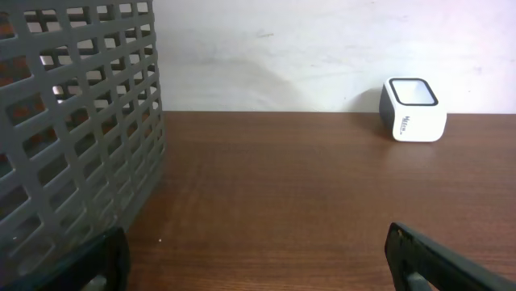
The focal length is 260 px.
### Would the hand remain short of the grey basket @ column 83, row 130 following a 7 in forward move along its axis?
No.

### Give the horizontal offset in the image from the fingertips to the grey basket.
About 5.4 in left.

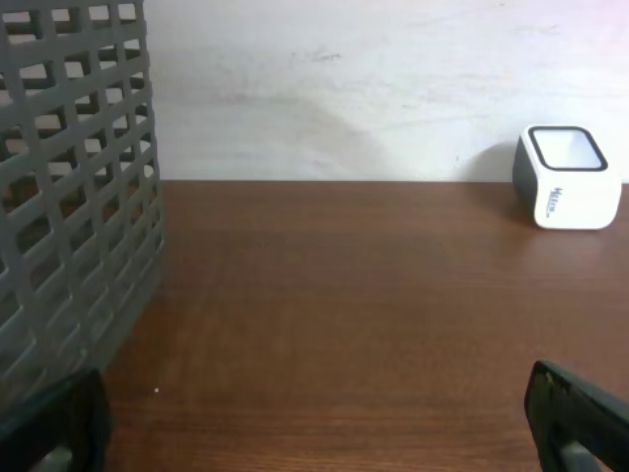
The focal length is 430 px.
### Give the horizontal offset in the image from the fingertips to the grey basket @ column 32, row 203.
About 5.5 in left.

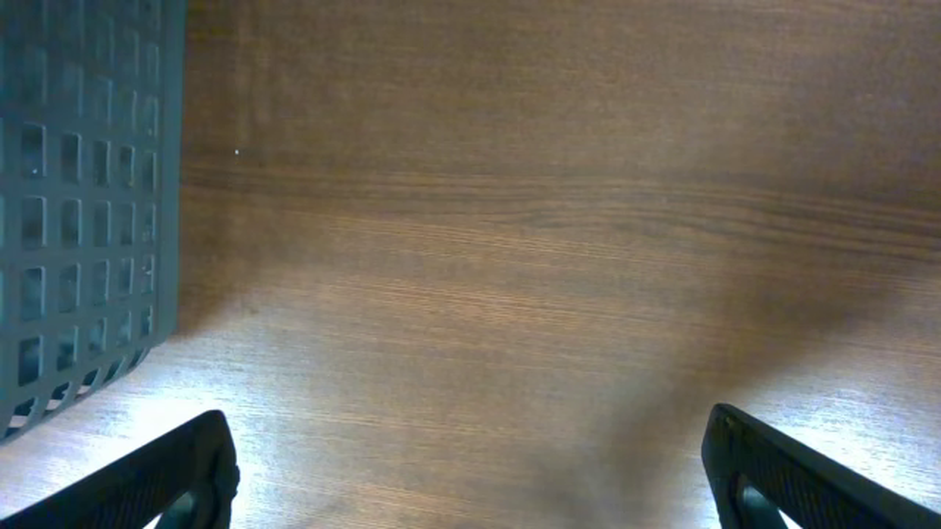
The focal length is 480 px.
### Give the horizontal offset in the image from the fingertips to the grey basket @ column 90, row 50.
About 8.5 in left.

